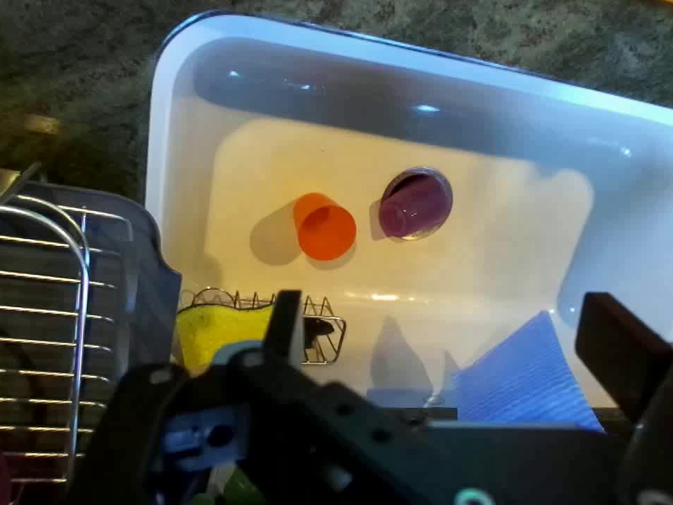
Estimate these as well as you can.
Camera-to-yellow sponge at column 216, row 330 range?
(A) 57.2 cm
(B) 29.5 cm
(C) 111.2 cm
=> A
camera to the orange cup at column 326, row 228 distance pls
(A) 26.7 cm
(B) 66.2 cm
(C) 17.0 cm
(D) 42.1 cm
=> B
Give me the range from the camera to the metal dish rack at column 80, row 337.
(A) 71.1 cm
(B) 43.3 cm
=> B
